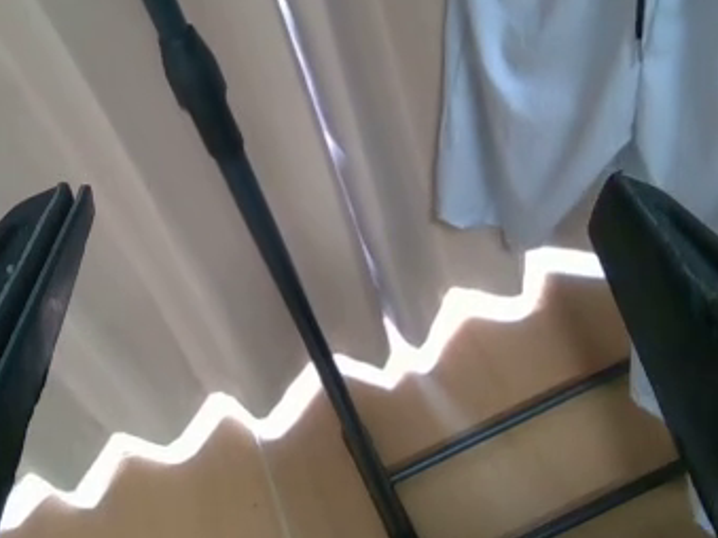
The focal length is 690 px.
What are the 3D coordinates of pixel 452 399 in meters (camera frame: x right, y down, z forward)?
(0.138, 0.200, 1.098)

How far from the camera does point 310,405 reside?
111.9 cm

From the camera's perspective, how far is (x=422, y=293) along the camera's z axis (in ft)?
3.291

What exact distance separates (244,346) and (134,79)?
1.431 feet

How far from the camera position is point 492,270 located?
1.048 metres

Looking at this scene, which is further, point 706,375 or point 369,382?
point 369,382

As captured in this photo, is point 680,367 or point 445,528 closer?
point 680,367

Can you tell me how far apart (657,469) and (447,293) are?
36.2 cm

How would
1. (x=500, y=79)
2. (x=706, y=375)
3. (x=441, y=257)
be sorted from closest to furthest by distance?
(x=706, y=375)
(x=500, y=79)
(x=441, y=257)

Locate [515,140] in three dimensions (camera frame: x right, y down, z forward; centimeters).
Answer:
(15.8, -13.2, 72.6)

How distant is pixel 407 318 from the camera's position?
102.3 cm

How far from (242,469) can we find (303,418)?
124 millimetres

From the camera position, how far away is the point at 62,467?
1010 mm

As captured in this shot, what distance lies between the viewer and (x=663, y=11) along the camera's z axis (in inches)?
20.92

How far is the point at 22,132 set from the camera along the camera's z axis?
1.958 feet

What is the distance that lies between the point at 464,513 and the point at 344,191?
0.492 meters

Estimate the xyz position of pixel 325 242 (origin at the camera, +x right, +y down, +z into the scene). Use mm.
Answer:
(-45, -33, 848)

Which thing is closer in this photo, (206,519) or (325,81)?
(325,81)

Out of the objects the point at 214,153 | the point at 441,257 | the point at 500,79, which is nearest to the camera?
the point at 214,153

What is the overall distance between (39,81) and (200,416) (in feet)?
2.123

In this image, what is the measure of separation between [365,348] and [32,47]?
642 millimetres

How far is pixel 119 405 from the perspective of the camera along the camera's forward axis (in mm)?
946

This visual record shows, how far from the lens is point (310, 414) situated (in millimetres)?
1119
